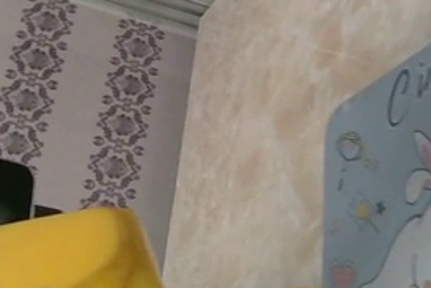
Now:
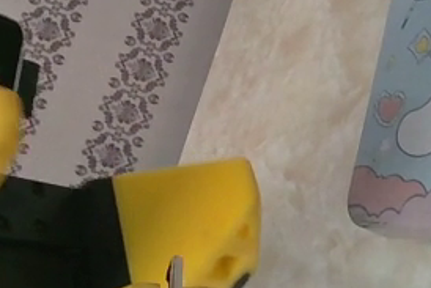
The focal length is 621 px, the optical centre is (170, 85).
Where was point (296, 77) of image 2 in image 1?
[257, 209]
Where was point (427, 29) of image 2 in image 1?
[362, 192]
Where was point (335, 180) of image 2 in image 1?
out of view
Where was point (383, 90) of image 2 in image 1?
[333, 258]
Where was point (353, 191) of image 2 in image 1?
out of view
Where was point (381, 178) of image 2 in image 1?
out of view
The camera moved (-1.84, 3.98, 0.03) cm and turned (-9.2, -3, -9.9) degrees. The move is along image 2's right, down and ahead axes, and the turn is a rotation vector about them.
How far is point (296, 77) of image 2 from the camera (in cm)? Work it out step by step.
In image 1: (257, 209)
Lens distortion: small
Corrected for the turn = (257, 209) rotated by (9.2, 3, 9.9) degrees = (274, 124)
Disparity in y = 124 - 77 = 47 px
Pixels from centre = 124 - 85 = 39 px
Depth = (focal length × move down - pixels from centre × move ahead) / disparity = (621 × 3.98 - 39 × 0.03) / 47 = (2471.58 - 1.17) / 47 = 2470.41 / 47 = 52.6 cm
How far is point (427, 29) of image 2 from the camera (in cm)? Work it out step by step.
In image 1: (362, 192)
Lens distortion: small
Corrected for the turn = (362, 192) rotated by (9.2, 3, 9.9) degrees = (381, 127)
Disparity in y = 127 - 29 = 98 px
Pixels from centre = 127 - 85 = 42 px
Depth = (focal length × move down - pixels from centre × move ahead) / disparity = (621 × 3.98 - 42 × 0.03) / 98 = (2471.58 - 1.26) / 98 = 2470.32 / 98 = 25.2 cm
